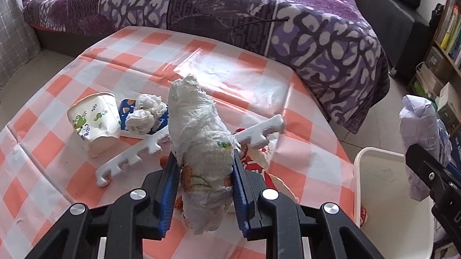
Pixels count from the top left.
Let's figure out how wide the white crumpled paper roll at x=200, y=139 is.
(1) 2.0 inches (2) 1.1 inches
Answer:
(2)
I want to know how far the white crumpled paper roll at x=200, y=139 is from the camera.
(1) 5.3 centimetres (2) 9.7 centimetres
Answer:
(2)
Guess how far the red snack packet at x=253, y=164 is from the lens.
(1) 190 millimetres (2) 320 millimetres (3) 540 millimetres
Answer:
(1)
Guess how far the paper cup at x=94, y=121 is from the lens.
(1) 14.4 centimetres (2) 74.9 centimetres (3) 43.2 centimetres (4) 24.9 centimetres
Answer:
(4)
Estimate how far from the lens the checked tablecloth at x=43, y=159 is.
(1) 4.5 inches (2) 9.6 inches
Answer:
(2)
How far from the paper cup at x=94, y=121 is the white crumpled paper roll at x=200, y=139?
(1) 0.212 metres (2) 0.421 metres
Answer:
(1)
